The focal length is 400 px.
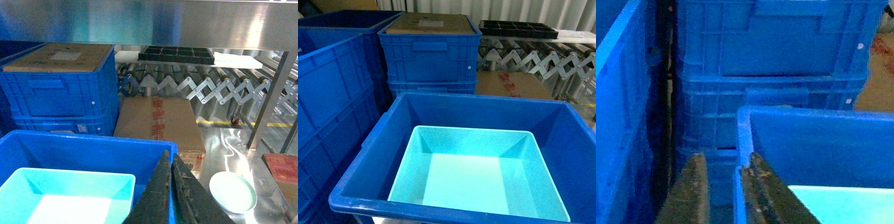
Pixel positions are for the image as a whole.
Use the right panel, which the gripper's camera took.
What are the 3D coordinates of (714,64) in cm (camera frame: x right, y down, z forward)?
(-4.9, -7.6, 63.1)

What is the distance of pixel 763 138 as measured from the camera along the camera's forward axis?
573 mm

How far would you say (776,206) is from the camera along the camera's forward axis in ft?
0.269

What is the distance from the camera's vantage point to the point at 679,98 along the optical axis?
68.6 centimetres

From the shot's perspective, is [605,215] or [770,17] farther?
[770,17]

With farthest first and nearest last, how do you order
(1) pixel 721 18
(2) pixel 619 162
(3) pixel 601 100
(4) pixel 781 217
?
(1) pixel 721 18, (2) pixel 619 162, (3) pixel 601 100, (4) pixel 781 217

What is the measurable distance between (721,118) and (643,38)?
0.214 m

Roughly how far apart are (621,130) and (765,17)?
0.892 ft

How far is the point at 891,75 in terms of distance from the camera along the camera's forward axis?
3.208 ft

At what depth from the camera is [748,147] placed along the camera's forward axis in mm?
490

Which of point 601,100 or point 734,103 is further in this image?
point 734,103

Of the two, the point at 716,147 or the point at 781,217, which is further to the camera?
the point at 716,147

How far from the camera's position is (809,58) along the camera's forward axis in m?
0.661

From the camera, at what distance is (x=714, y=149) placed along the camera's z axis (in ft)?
2.410

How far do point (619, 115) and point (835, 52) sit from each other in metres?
0.368

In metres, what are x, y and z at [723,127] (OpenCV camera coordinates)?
(-0.040, 0.025, 0.707)

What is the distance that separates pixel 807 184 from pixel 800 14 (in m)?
0.252

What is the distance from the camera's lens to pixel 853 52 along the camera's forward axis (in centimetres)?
67.1

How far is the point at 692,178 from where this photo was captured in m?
0.088

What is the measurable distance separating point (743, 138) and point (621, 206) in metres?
0.179

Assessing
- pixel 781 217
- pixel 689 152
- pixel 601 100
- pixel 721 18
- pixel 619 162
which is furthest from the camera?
pixel 689 152

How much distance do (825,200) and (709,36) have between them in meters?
0.280

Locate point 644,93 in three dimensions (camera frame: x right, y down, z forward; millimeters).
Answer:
(-151, -28, 590)
